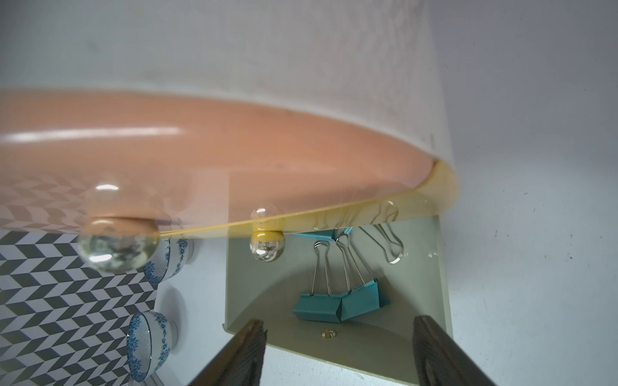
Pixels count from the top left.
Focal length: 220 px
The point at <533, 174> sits 17.9 centimetres from the camera.
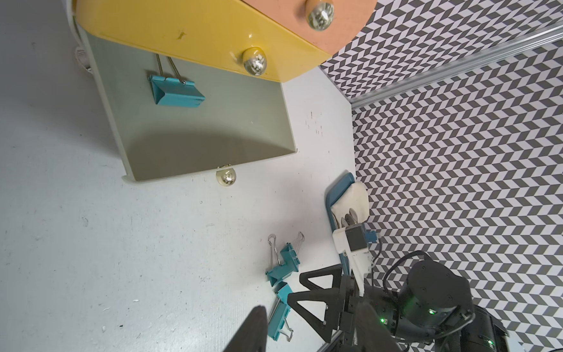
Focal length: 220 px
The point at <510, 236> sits 56.4 centimetres from the camera.
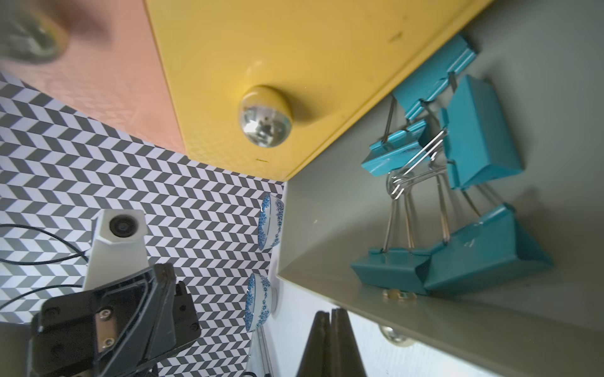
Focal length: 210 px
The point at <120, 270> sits 19.2 centimetres from the camera.
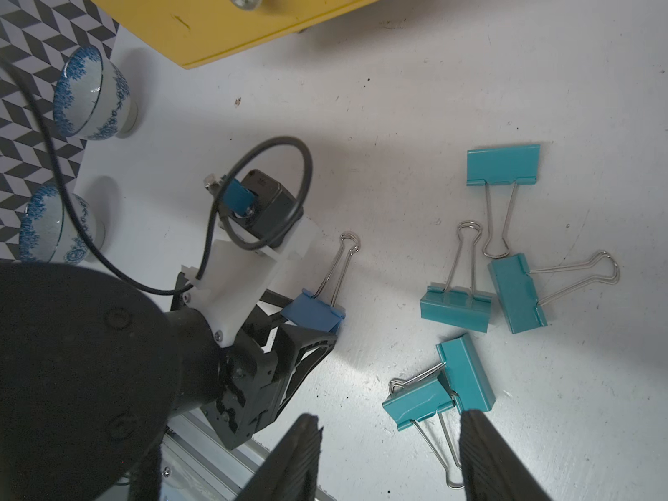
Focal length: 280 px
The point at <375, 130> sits 25.7 centimetres from the camera.
